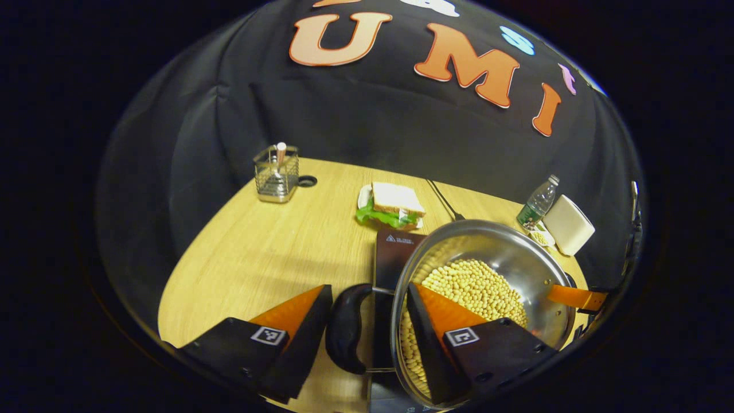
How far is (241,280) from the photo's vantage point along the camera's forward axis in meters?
0.19

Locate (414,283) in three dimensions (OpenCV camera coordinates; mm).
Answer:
(39, 71, 136)

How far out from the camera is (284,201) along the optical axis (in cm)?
34.5

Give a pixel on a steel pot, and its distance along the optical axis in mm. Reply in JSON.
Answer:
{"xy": [516, 258], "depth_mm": 188}

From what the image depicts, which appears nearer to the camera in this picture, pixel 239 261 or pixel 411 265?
pixel 411 265

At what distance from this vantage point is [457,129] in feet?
1.51

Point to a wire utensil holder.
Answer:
(277, 172)

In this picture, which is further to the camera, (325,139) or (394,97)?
(325,139)

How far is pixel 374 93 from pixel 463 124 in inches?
11.07

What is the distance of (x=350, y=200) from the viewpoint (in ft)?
1.34

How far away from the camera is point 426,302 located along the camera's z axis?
10.7 centimetres

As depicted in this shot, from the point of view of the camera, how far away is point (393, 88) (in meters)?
0.40

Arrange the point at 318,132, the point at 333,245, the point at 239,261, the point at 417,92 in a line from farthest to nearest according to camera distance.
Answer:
the point at 318,132 > the point at 417,92 > the point at 333,245 > the point at 239,261

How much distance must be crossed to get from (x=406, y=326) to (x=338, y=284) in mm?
135

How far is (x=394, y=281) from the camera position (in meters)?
0.19

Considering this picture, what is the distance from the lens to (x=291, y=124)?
0.48 metres

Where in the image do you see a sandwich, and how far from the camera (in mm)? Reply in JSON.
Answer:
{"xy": [390, 203], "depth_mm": 334}

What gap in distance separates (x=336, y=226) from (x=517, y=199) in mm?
791

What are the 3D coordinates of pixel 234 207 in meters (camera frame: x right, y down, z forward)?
(-0.271, 0.000, 0.305)

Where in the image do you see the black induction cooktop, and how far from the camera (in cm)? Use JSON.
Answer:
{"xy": [395, 255], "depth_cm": 22.4}

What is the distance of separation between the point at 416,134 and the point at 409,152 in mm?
69
